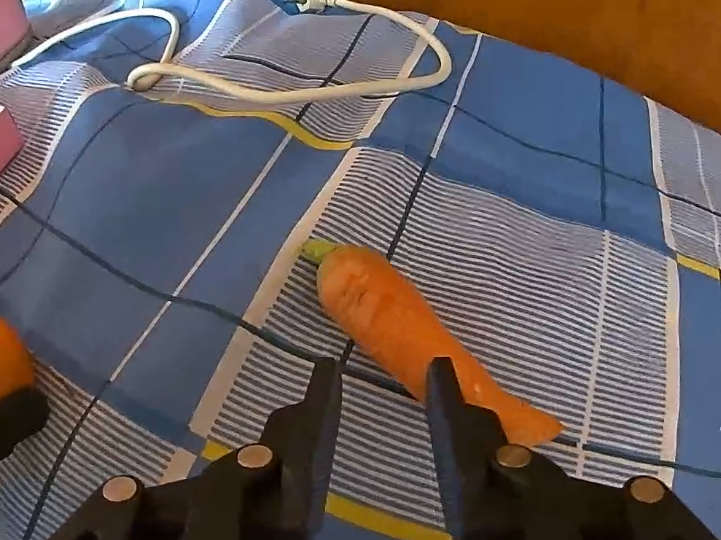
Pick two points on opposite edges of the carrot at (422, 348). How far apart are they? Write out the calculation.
Physical span ≈ 2.4 cm
Opposite edges: (395, 377), (443, 326)
Apparent span = sqrt((443 - 395)^2 + (377 - 326)^2) = 70 px
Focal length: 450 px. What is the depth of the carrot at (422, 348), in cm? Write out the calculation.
Distance from the camera = focal length * physical span / apparent span = 450 * 2.4 / 70 = 15.4 cm
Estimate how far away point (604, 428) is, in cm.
14.5
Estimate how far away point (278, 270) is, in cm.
17.9
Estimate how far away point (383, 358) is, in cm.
14.8
